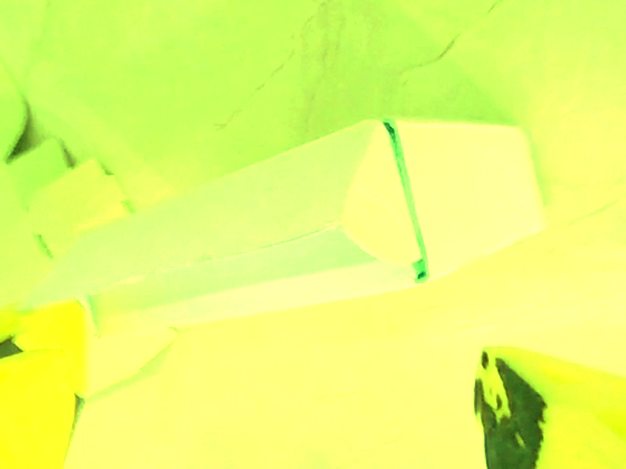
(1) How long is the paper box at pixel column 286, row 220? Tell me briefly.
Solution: Approximately 19.0 cm.
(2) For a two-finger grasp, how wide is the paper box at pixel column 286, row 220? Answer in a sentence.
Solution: That'd be about 4.3 cm.
